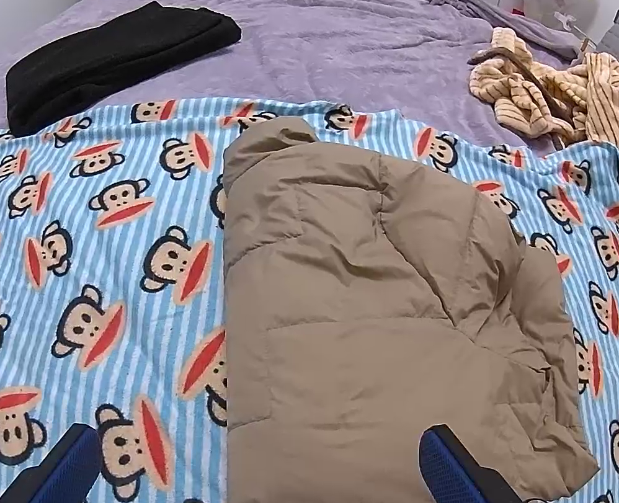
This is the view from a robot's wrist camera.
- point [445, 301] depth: 11 inches
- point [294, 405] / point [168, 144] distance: 16 inches
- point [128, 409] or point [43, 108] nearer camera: point [128, 409]
